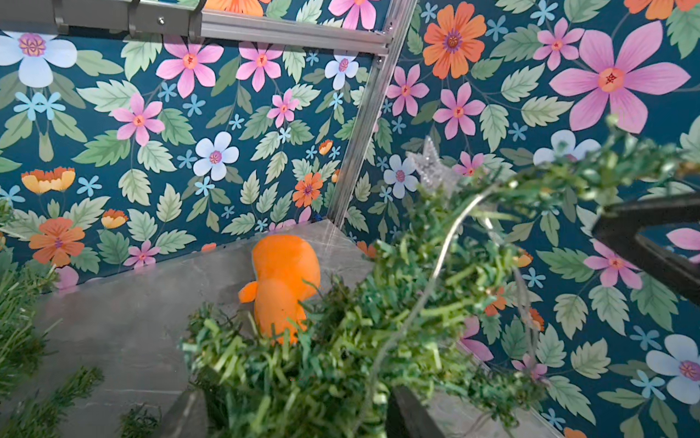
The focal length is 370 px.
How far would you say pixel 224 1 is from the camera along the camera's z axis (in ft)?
1.58

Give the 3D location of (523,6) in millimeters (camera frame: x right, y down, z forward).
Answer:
(261, -308, 589)

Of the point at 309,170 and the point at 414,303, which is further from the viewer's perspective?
the point at 309,170

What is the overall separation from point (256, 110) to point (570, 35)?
1.600 feet

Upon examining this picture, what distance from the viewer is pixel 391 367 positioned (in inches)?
4.75

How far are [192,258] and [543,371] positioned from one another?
25.70 inches

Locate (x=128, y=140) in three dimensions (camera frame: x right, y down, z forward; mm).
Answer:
(-327, -107, 498)

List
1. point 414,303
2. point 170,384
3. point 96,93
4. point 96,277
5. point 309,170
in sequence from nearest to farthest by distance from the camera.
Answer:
point 414,303, point 96,93, point 170,384, point 96,277, point 309,170

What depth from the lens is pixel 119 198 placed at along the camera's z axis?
0.54 metres

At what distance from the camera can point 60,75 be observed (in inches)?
15.65

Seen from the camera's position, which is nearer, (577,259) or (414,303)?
(414,303)

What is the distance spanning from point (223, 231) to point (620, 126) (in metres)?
0.67

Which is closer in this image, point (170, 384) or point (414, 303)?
point (414, 303)

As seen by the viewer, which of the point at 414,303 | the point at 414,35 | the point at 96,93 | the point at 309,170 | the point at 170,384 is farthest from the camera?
the point at 309,170

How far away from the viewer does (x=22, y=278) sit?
247 mm

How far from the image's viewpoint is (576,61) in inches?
22.20

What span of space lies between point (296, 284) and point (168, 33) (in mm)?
397

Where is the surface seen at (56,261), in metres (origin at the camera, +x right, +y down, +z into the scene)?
(-0.454, 0.062, 0.518)

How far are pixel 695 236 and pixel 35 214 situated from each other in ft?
2.86

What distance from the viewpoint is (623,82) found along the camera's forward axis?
537mm

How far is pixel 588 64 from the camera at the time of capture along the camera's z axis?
55.6 cm

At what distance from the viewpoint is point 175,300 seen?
0.58 meters

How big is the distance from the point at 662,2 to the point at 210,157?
0.65m
